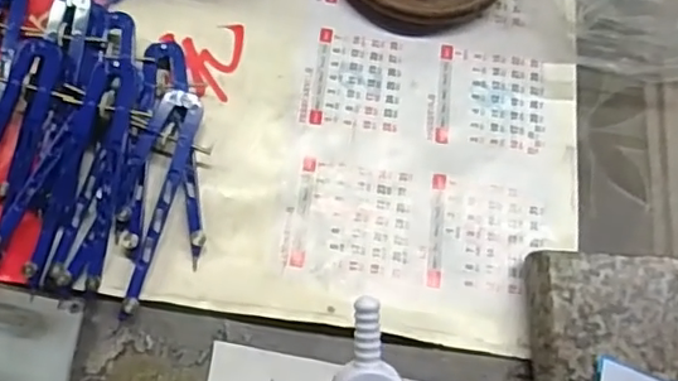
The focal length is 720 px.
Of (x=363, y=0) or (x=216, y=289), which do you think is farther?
(x=363, y=0)

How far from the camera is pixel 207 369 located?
34.9 cm

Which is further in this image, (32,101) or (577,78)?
(577,78)

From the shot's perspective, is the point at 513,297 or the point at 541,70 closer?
the point at 513,297

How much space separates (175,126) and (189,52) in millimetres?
57

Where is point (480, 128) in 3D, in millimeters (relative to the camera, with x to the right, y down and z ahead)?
(78, -36, 412)

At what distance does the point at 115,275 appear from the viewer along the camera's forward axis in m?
0.355

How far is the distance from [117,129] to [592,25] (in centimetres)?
26.8

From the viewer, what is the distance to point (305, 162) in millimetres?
391

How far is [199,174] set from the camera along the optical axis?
1.256 ft

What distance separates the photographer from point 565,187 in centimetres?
40.5

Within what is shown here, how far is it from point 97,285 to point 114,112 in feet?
0.287

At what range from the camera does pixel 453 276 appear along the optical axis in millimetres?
380

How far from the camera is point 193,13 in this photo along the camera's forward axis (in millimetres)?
416

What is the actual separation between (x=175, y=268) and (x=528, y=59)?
0.774 ft

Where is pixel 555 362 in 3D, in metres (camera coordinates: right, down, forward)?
(0.099, 0.080, 0.350)

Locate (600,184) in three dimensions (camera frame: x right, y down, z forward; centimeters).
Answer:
(14.1, -0.4, 40.6)

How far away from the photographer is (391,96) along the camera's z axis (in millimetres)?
411

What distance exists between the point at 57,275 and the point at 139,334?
50 millimetres

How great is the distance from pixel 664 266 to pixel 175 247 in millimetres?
243

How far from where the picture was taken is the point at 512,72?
426 millimetres
